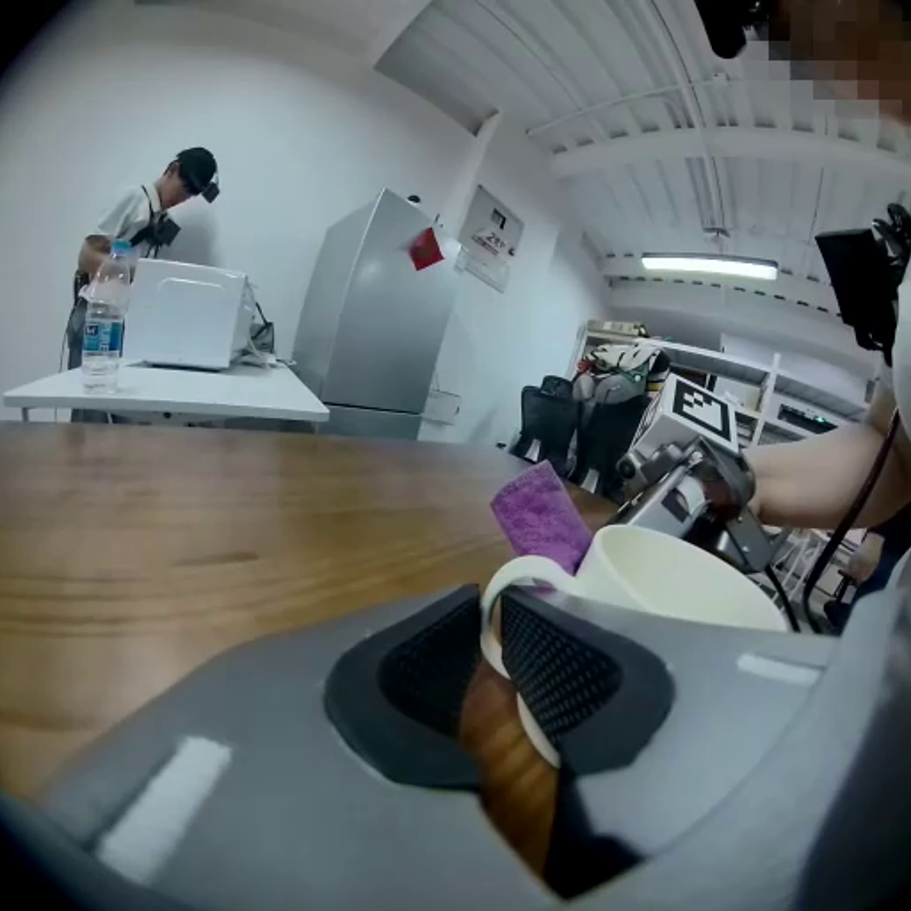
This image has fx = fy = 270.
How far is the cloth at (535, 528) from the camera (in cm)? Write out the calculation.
True size: about 4.7 cm
Edges: (511, 544), (573, 506)
Size in pixels = sqrt((573 - 511)^2 + (544 - 506)^2) = 73 px
Depth = focal length * true size / size in pixels = 270 * 4.7 / 73 = 17.4 cm
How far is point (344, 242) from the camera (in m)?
0.88
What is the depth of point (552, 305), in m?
2.42
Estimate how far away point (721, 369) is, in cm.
224.3
